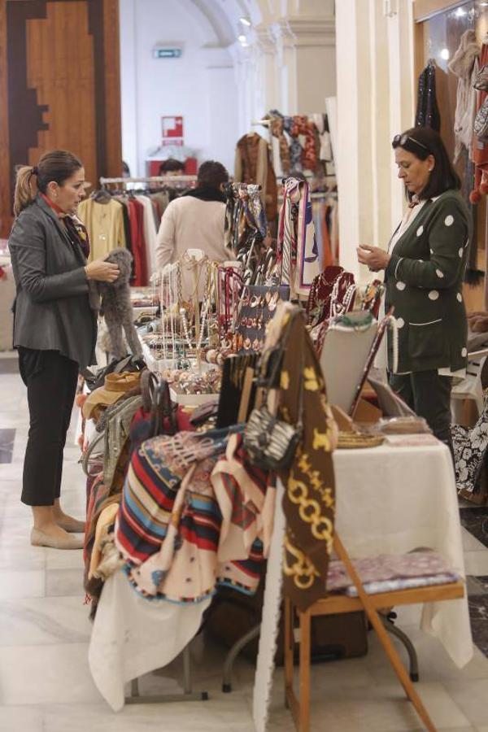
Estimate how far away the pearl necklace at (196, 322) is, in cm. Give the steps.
Endpoints: (189, 303), (196, 351)
Real size ≈ 20.1 cm
Size in the image = √((196 - 189)² + (351 - 303)²) = 49 px
Focal length ≈ 2000 px
Distance from the camera = focal length · real size / size in the image = 2000 · 20.1 / 49 = 820.4 cm
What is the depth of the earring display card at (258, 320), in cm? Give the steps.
Endpoints: (267, 285), (253, 351)
Real size ≈ 24.5 cm
Size in the image = √((267 - 253)² + (351 - 285)²) = 67 px
Distance from the camera = focal length · real size / size in the image = 2000 · 24.5 / 67 = 731.3 cm
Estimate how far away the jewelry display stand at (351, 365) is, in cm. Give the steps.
Endpoints: (374, 319), (345, 412)
Real size ≈ 29.4 cm
Size in the image = √((374 - 345)² + (412 - 319)²) = 97 px
Distance from the camera = focal length · real size / size in the image = 2000 · 29.4 / 97 = 606.2 cm
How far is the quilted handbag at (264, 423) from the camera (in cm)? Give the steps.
Endpoints: (284, 345), (255, 464)
Real size ≈ 31.7 cm
Size in the image = √((284 - 255)² + (464 - 345)²) = 122 px
Distance from the camera = focal length · real size / size in the image = 2000 · 31.7 / 122 = 519.7 cm
